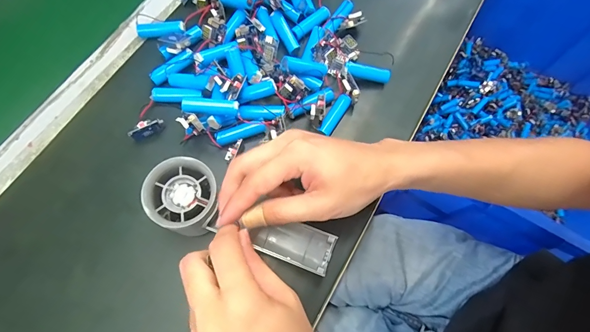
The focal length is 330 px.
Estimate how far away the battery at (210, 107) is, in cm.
30.7
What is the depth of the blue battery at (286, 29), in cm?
37.0
